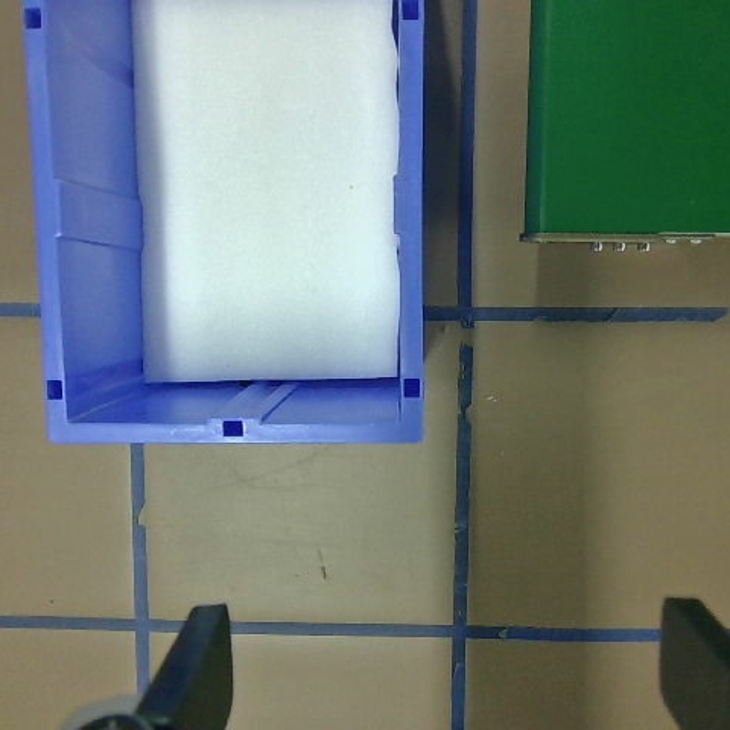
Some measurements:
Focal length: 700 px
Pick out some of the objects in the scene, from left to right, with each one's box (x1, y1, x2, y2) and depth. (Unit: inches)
blue plastic bin: [23, 0, 424, 443]; 15.5 in
white foam sheet: [132, 0, 400, 382]; 18.1 in

